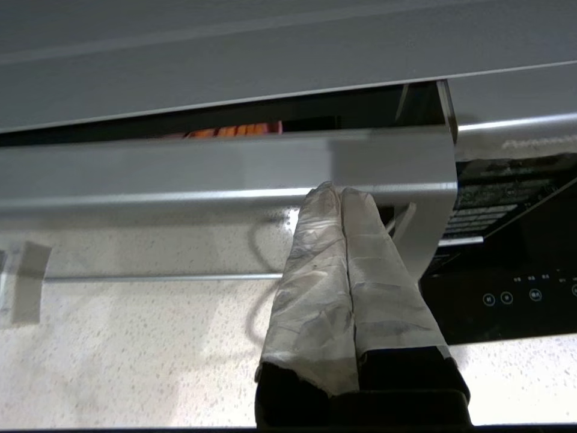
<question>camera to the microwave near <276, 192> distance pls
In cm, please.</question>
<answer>17.9</answer>
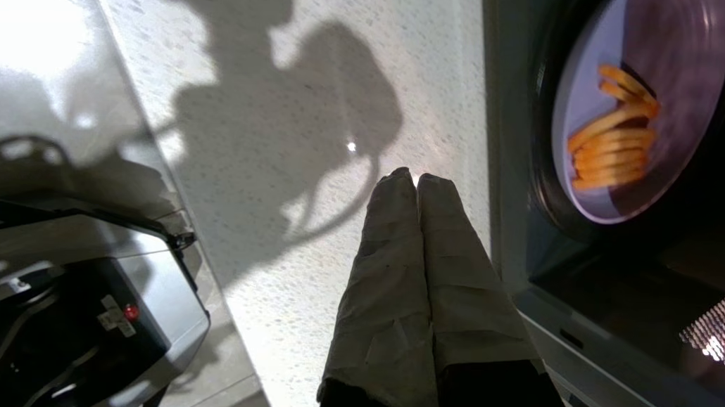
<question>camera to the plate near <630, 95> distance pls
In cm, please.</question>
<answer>34.6</answer>
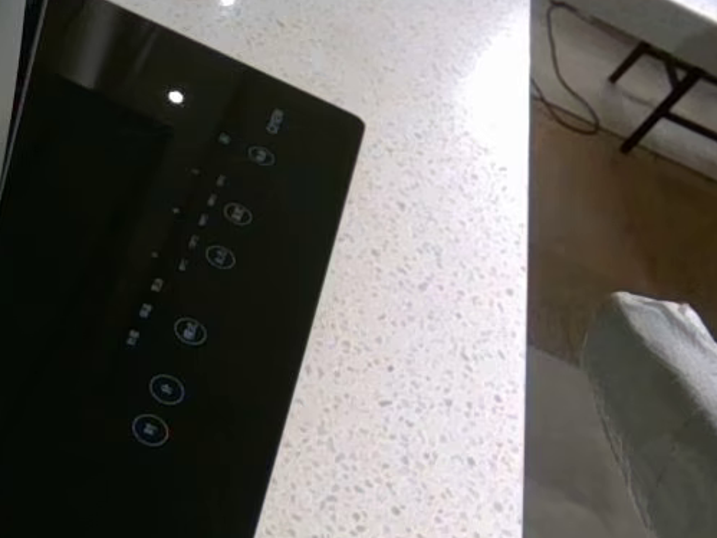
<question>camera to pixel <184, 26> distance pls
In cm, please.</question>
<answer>47.9</answer>
